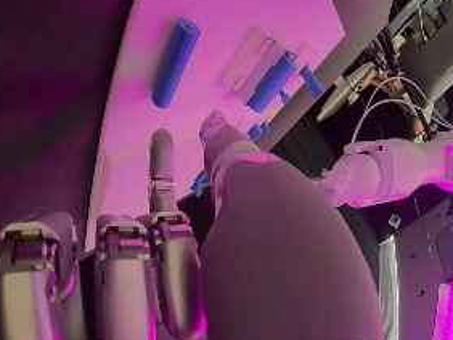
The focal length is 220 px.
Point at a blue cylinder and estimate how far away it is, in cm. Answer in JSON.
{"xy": [185, 32], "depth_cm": 10.4}
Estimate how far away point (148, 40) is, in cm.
11.0
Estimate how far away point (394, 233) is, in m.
2.51
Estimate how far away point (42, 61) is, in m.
0.08
